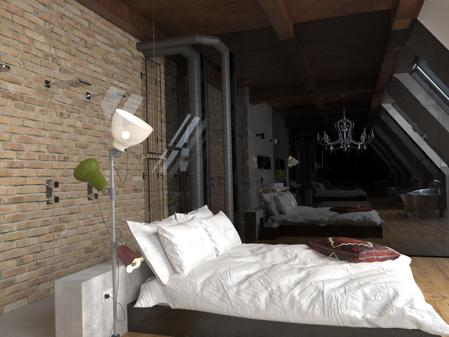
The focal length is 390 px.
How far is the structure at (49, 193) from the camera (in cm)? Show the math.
Endpoints: (48, 179), (49, 204)
Actual span ≈ 24.9 cm
Span in the image = sqrt((49 - 48)^2 + (204 - 179)^2) = 25 px
Depth = focal length * actual span / span in the image = 390 * 24.9 / 25 = 388.4 cm
